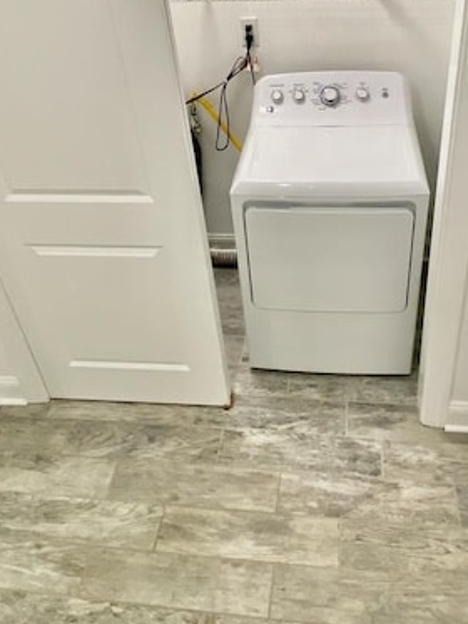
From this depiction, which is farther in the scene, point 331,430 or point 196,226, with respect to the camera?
point 331,430

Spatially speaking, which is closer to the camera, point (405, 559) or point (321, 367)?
point (405, 559)

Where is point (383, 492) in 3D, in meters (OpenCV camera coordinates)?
(0.47, 0.54, 1.99)

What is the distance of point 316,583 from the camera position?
1825 mm

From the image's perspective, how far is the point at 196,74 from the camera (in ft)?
7.64

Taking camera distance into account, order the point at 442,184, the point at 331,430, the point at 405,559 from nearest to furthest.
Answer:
the point at 442,184, the point at 405,559, the point at 331,430

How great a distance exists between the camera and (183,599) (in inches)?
72.4

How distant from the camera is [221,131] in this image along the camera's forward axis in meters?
2.46

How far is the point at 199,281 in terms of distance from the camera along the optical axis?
1.91m

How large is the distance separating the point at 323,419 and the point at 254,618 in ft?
2.17

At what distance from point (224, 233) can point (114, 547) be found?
140 centimetres

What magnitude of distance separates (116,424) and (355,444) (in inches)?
33.2

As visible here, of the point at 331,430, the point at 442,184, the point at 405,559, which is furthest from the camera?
the point at 331,430

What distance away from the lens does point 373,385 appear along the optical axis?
228 cm

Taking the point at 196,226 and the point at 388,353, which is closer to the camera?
the point at 196,226

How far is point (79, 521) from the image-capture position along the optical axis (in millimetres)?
2050

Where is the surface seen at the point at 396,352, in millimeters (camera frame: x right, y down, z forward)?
(588, 125, 2197)

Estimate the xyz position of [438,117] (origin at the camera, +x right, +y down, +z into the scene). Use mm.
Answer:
(806, -768, 2248)

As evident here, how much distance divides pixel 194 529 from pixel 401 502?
0.63 m

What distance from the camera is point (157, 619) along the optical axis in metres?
1.81

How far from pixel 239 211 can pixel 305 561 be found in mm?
1029

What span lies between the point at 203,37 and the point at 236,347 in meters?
1.23

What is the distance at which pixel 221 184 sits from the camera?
2630 millimetres
